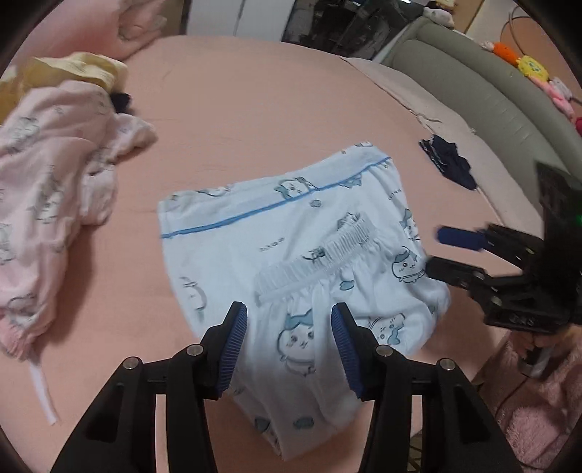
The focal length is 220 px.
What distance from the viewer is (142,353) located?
0.477ft

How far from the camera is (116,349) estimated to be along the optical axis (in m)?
0.14

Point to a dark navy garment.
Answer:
(449, 164)

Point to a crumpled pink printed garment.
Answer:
(47, 189)

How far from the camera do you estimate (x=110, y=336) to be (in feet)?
0.46

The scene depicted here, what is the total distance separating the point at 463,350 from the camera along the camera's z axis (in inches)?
9.09

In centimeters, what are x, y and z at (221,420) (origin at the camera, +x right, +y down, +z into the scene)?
(-5.4, 14.2, 13.7)

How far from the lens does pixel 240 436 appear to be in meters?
0.13

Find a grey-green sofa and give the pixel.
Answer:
(491, 98)

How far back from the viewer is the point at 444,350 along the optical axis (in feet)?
0.73

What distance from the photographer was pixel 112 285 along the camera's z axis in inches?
6.43

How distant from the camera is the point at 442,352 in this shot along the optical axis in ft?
0.73
